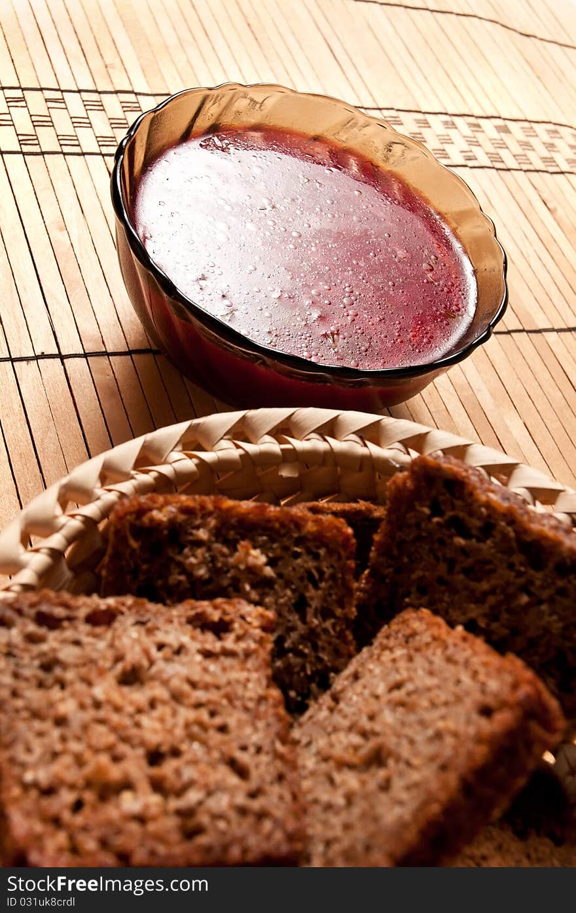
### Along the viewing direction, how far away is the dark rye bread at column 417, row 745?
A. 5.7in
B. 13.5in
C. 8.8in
B.

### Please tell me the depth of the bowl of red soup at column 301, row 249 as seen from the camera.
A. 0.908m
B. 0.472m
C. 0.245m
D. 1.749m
B.

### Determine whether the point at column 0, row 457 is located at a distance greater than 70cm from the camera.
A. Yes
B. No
B.

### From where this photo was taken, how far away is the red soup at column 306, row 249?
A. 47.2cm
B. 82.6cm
A.

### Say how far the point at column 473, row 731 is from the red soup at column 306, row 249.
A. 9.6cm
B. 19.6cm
B.

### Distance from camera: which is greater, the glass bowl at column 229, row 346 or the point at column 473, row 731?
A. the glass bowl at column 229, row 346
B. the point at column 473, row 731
A.

